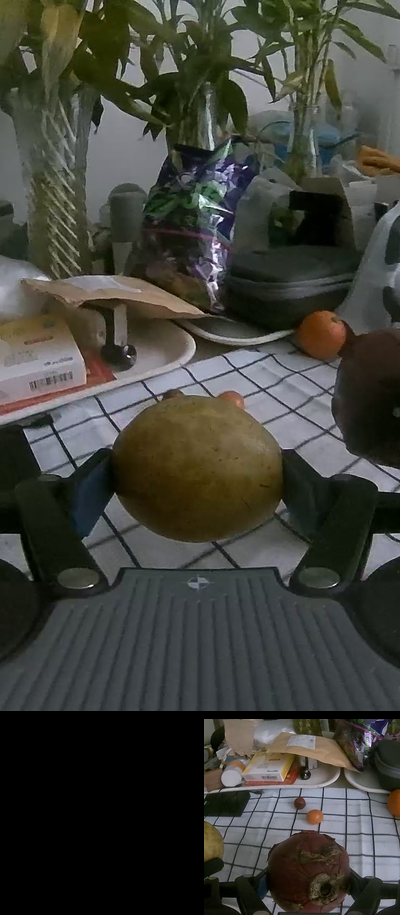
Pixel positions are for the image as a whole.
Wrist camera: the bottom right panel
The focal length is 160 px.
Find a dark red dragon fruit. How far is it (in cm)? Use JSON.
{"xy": [308, 869], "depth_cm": 9.3}
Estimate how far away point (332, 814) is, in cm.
28.1
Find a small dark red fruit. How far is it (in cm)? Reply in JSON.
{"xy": [299, 802], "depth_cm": 28.8}
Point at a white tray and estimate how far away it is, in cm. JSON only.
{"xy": [325, 779], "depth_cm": 32.7}
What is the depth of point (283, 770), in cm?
32.9
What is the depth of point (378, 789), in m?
0.281
